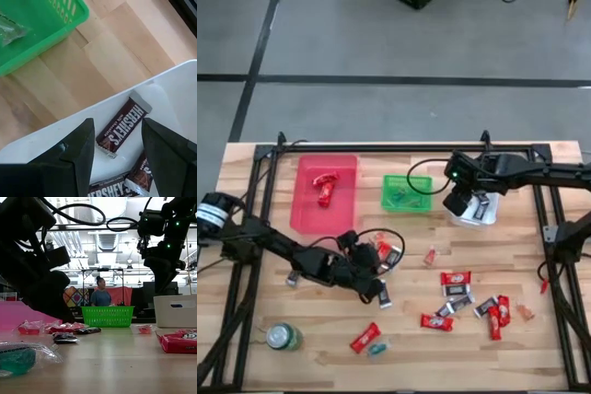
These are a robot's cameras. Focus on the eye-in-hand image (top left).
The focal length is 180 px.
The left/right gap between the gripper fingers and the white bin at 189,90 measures 7.6 cm right.
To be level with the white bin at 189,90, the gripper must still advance 8.1 cm.
